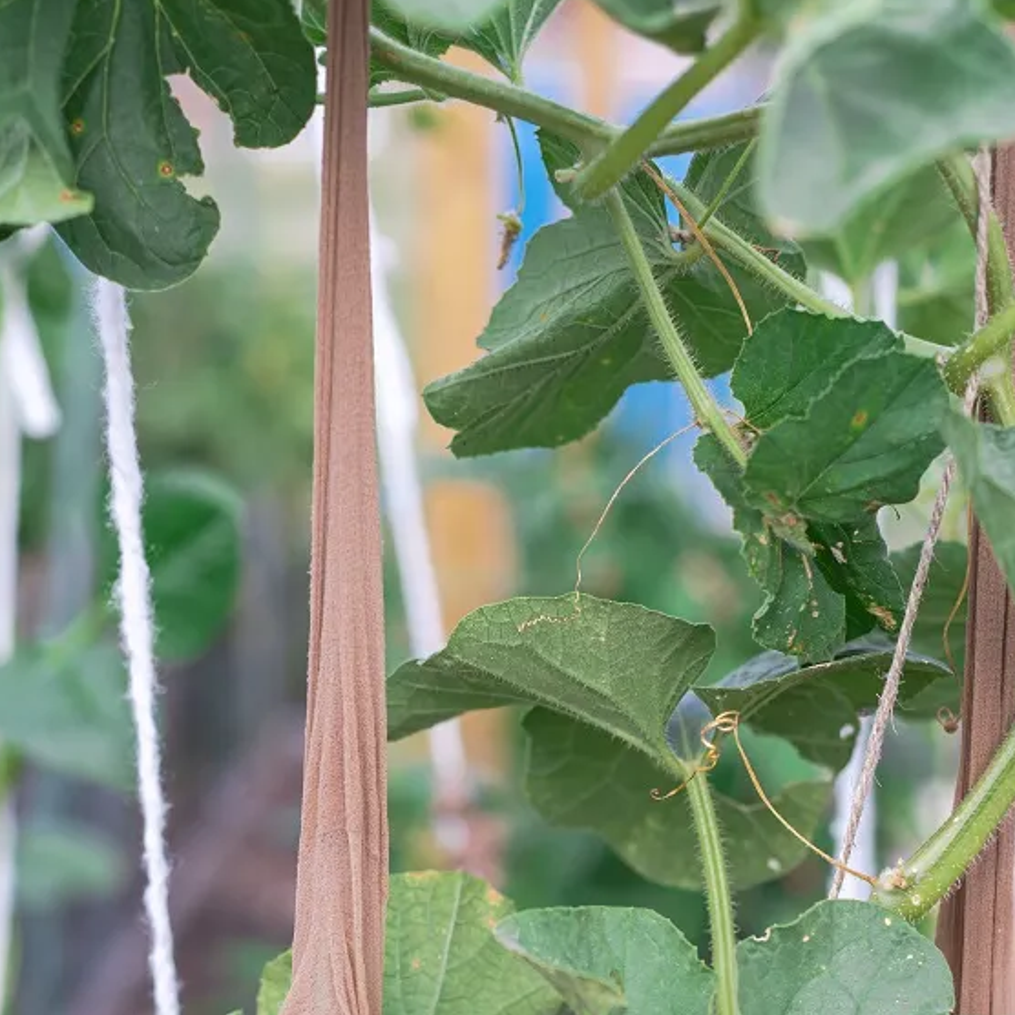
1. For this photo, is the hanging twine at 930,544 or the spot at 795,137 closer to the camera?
The spot at 795,137
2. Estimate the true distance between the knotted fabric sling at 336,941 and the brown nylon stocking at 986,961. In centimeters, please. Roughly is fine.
20 centimetres
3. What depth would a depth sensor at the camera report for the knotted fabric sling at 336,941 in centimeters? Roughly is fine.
83 centimetres
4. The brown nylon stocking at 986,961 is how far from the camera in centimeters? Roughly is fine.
88 centimetres
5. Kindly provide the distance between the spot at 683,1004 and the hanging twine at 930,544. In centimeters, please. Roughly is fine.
16 centimetres
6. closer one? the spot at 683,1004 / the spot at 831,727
The spot at 683,1004
